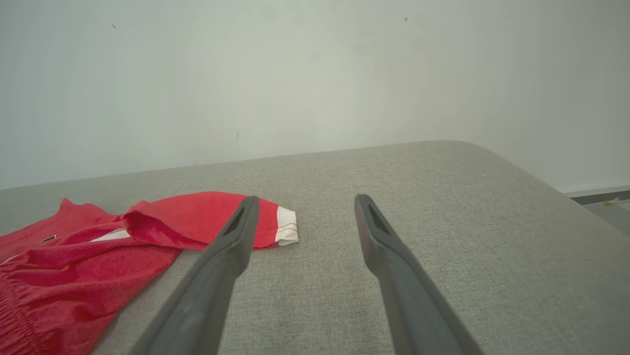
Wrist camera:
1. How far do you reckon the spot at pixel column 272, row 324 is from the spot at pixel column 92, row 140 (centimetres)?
Around 69.7 centimetres
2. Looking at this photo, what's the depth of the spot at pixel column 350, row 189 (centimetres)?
Around 30.6 centimetres
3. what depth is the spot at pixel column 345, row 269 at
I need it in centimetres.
Around 20.5 centimetres
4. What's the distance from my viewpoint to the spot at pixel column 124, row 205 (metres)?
Around 0.314 metres
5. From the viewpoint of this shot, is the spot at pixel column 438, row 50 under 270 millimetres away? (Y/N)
N
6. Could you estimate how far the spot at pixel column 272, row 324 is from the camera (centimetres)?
Around 17.3 centimetres
